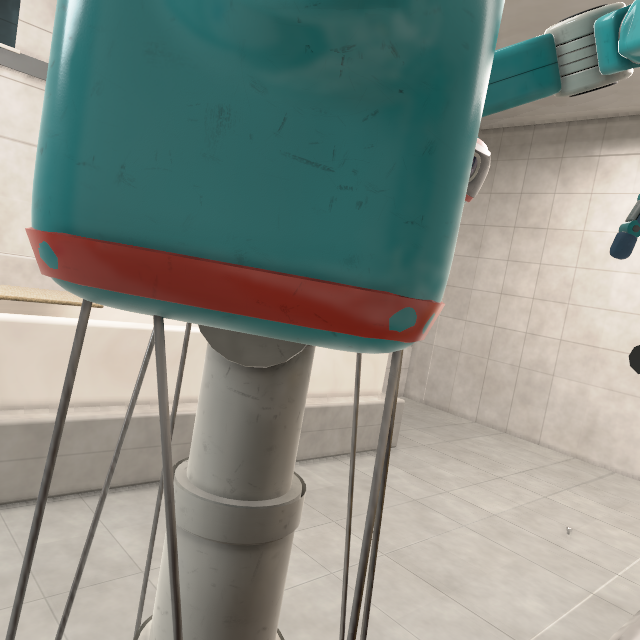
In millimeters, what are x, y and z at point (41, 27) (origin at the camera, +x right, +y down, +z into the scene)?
(-1468, -1541, 2814)

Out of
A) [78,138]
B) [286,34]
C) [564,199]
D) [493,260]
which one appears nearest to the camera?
[286,34]

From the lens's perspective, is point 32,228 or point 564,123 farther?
point 564,123

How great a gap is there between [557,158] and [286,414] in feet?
15.620

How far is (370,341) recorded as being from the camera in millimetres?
294

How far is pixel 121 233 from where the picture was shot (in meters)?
0.276

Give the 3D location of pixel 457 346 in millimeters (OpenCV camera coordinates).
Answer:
(1309, 252, 5084)

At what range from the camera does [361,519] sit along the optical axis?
2464 mm

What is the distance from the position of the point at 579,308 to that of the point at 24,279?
396.1 cm

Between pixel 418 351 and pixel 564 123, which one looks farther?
pixel 418 351

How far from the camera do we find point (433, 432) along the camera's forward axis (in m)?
4.268

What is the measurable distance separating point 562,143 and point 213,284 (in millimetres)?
4927

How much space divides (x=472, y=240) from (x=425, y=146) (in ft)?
16.480

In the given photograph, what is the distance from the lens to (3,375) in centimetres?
207.5

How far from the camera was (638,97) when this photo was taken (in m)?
3.782

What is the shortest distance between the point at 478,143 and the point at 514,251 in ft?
15.198

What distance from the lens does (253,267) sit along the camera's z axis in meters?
0.275

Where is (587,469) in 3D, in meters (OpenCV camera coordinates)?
(1.988, 1.111, 3.969)

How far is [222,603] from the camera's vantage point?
17.62 inches

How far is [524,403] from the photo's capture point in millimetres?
4569

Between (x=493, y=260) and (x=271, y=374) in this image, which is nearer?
(x=271, y=374)

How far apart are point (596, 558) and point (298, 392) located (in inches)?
103.18

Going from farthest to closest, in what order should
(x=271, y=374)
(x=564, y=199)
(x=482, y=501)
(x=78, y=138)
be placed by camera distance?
(x=564, y=199) > (x=482, y=501) > (x=271, y=374) > (x=78, y=138)
